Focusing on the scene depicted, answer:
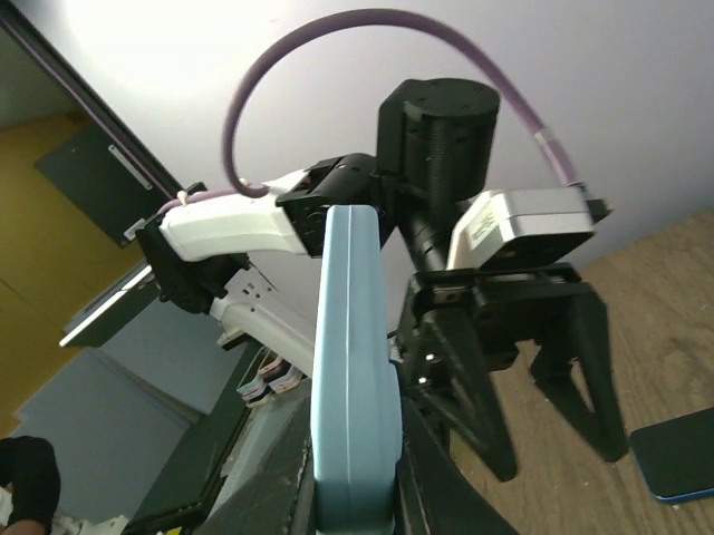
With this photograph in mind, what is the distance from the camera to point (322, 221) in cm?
32.4

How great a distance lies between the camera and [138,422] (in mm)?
3327

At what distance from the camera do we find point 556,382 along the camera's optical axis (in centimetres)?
24.9

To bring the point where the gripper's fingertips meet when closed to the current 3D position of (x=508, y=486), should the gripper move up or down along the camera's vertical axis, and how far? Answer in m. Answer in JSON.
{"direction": "down", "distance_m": 0.202}

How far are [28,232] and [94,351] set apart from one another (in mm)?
1023

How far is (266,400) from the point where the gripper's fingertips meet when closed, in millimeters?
975

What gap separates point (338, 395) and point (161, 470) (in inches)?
151.17

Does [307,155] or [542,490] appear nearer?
[542,490]

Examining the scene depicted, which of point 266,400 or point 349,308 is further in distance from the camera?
point 266,400

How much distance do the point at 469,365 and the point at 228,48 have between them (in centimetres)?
64.7

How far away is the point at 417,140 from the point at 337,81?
1.501 feet

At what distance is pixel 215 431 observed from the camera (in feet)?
10.659

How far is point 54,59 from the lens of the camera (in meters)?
0.717

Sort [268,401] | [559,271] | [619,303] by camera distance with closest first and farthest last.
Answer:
[559,271]
[619,303]
[268,401]

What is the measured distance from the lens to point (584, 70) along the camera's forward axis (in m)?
0.593

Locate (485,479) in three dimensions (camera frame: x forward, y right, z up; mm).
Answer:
(488, 148, -240)

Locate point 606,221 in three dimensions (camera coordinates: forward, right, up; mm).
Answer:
(696, 405, 74)

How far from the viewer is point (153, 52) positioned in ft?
2.255

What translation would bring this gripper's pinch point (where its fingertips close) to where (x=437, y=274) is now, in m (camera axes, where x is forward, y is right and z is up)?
(0.141, 0.043, 0.030)

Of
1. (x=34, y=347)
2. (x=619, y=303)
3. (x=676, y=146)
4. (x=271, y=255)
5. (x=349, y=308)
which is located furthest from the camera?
(x=34, y=347)

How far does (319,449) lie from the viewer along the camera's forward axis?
0.063 m

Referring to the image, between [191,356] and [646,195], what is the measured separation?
11.656 feet

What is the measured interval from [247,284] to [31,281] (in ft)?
11.742

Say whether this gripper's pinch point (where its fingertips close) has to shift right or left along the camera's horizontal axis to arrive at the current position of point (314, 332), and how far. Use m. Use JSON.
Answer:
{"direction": "left", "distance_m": 0.050}

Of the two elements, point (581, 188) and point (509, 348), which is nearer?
point (581, 188)

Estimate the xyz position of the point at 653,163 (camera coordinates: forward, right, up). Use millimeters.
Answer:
(638, 442, 154)

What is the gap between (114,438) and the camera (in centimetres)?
314.6
